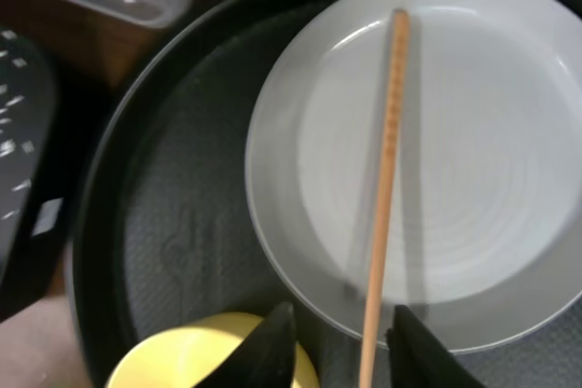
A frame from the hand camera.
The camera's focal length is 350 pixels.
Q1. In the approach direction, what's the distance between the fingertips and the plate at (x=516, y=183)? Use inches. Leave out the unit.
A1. 3.9

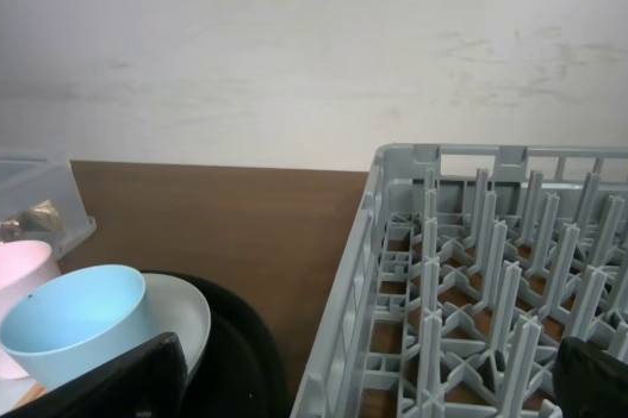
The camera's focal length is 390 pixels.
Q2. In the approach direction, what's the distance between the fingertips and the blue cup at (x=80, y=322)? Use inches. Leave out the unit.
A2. 5.4

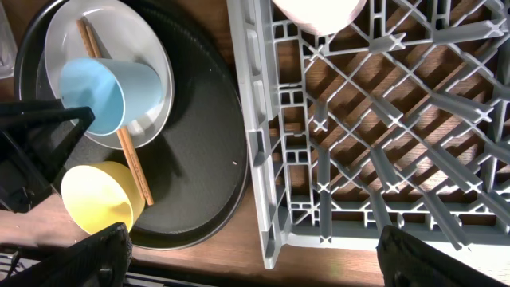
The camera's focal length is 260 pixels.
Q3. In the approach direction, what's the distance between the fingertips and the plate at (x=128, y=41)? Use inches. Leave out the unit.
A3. 10.5

